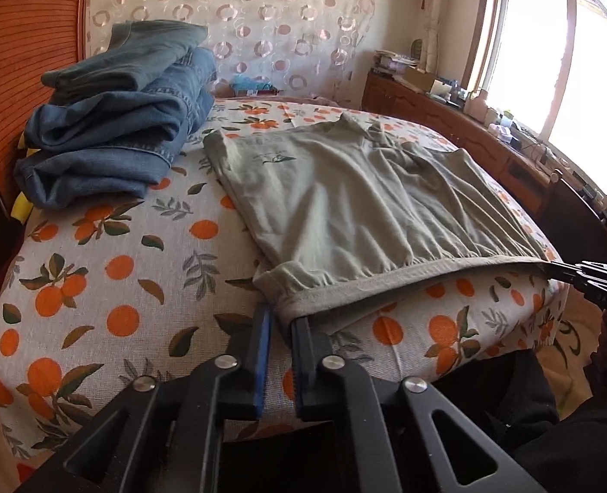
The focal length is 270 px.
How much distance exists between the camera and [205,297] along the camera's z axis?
0.145 m

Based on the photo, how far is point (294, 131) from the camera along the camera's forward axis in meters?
0.337

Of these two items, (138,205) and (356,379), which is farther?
(138,205)

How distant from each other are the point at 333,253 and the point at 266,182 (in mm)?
92

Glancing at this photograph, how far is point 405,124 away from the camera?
51.7 centimetres

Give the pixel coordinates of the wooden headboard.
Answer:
(6, 86)

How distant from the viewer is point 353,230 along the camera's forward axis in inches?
7.79

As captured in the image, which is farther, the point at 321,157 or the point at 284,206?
the point at 321,157

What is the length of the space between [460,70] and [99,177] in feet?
7.882

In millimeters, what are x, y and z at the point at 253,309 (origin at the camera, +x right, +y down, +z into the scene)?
(-28, 36, 146)

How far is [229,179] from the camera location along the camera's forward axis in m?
0.223

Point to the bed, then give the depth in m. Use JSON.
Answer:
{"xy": [114, 268], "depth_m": 0.142}

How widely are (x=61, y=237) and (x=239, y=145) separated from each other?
0.209 metres

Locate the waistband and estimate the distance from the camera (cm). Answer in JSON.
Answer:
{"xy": [287, 291], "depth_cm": 12.4}

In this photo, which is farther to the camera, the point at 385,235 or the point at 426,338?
the point at 385,235

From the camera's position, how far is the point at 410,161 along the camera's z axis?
30.5cm

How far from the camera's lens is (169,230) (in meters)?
0.175

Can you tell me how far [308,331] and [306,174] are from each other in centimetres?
18.2

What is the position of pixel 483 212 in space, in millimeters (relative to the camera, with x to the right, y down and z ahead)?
(222, -40, 270)

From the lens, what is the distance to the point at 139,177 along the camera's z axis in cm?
18.0
